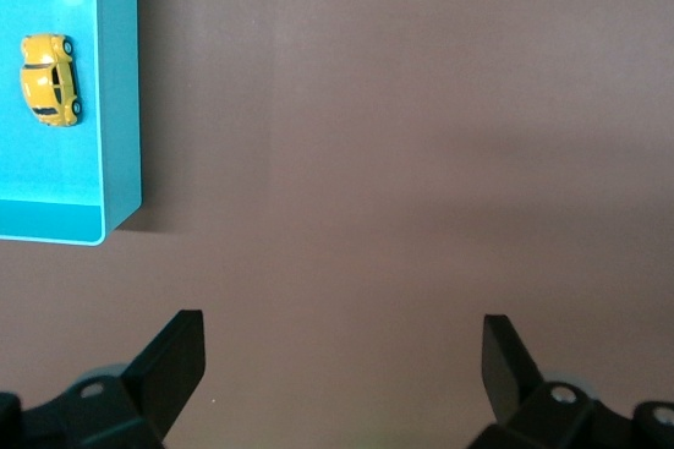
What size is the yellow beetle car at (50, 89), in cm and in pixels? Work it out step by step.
Physical span ≈ 10.2 cm
Edge pixels: (41, 35), (56, 125)
Span in pixels = √((56 − 41)² + (125 − 35)²) = 91 px
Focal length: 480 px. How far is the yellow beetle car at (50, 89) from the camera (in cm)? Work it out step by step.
Distance from the camera = focal length × physical span ÷ span in pixels = 480 × 10.2 ÷ 91 = 53.8 cm
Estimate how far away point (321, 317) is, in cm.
61.3
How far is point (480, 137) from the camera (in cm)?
57.0
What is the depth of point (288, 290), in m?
0.61
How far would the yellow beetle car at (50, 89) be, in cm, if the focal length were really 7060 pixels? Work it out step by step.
Distance from the camera = focal length × physical span ÷ span in pixels = 7060 × 10.2 ÷ 91 = 791.3 cm
